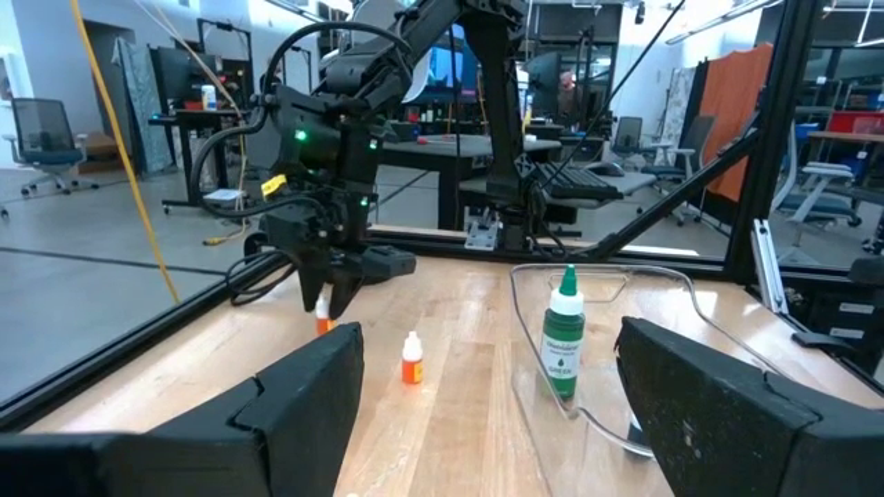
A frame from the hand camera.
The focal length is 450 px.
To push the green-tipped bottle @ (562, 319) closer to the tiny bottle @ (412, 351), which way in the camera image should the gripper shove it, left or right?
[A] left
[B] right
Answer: [A]
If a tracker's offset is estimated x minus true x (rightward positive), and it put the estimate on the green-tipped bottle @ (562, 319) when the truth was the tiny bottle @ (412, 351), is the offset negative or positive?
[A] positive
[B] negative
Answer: [A]
